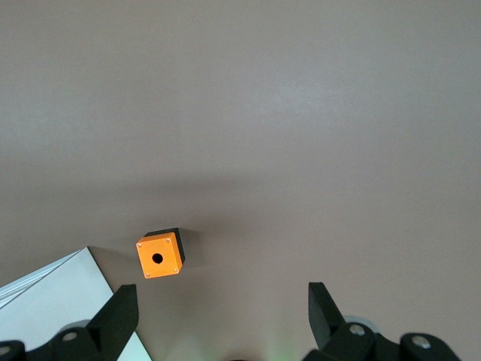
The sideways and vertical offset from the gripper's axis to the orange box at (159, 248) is 0.149 metres to the left and 0.120 metres down.
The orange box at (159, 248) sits 0.445 metres from the gripper's fingertips.
